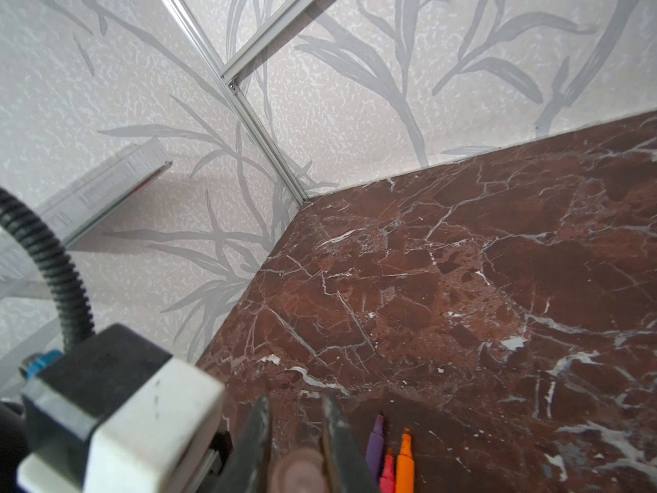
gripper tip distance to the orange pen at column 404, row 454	0.253 meters
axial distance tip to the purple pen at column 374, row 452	0.106 meters
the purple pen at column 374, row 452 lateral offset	right: 0.089 meters
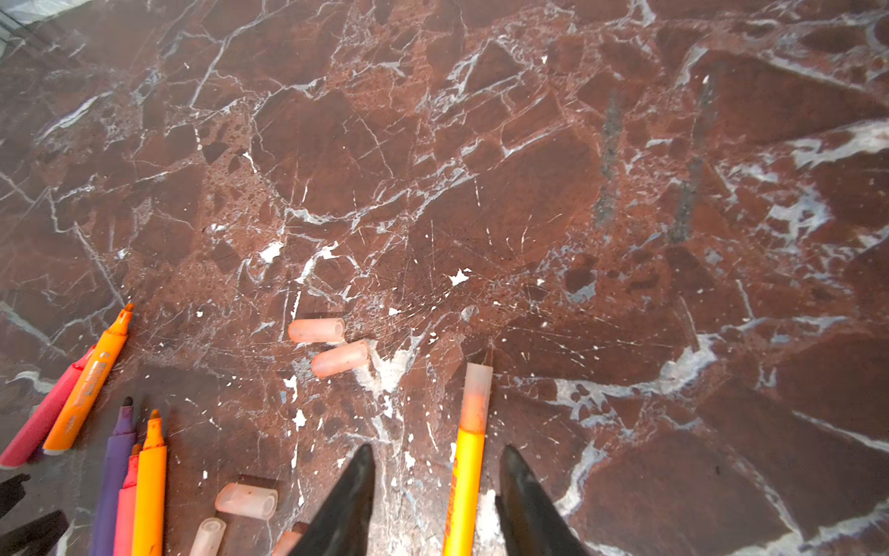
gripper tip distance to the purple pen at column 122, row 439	0.283 meters
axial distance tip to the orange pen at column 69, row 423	0.120 meters
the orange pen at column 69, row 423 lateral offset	left: 0.294 meters
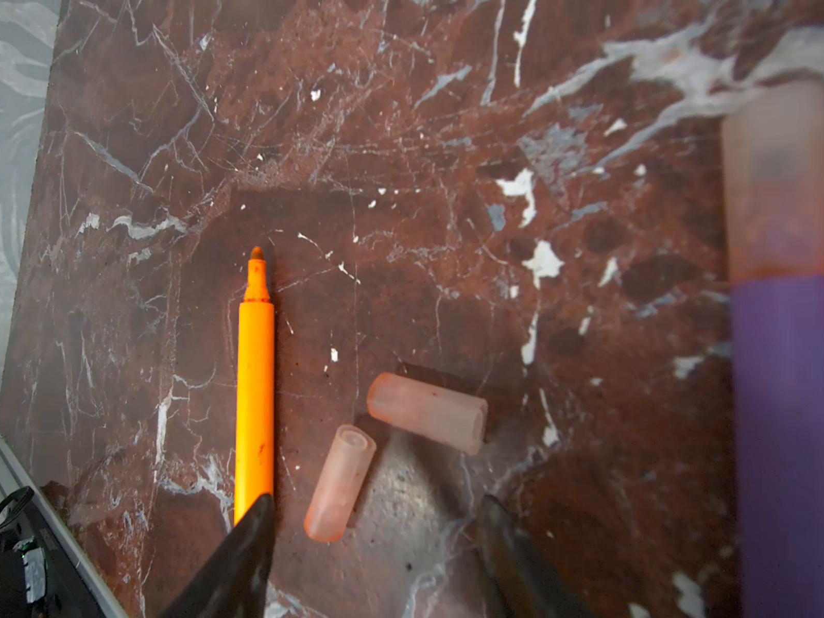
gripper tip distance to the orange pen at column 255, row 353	0.084 meters
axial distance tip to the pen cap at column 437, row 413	0.019 meters
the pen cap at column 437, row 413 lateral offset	right: 0.021 meters
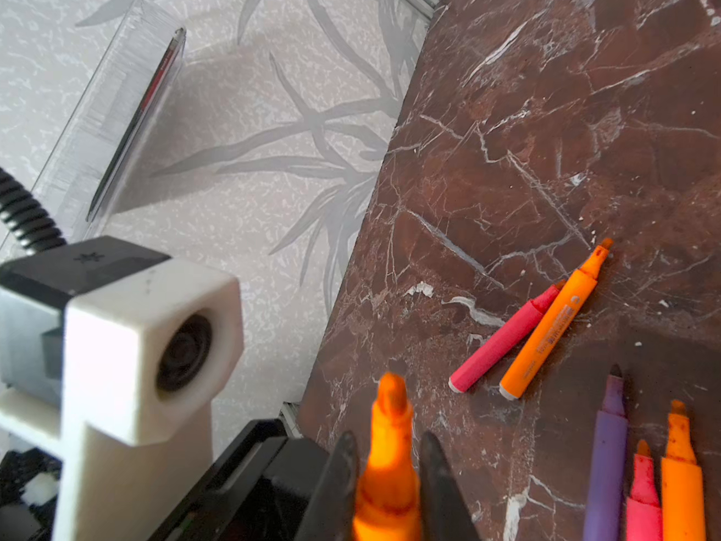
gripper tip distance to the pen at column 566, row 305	0.197 meters
